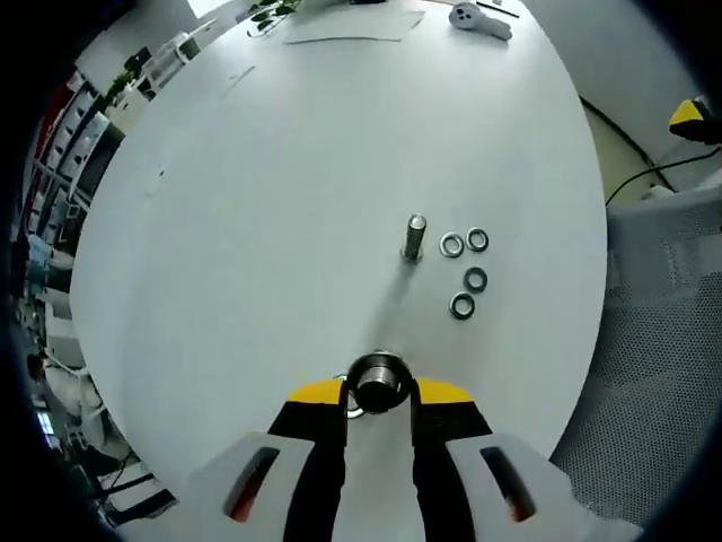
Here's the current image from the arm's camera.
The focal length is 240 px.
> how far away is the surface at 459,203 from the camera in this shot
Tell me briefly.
Roughly 18.7 centimeters.
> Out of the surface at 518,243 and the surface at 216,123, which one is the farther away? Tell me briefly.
I think the surface at 216,123.
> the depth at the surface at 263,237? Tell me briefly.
The depth is 19.6 centimeters.
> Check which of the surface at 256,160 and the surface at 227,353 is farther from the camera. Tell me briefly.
It would be the surface at 256,160.
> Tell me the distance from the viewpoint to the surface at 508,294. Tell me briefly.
It's about 16.9 centimeters away.
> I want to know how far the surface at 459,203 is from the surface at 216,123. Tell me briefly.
Straight line: 35.7 centimeters.
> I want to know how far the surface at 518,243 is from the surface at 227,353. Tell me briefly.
Around 27.5 centimeters.
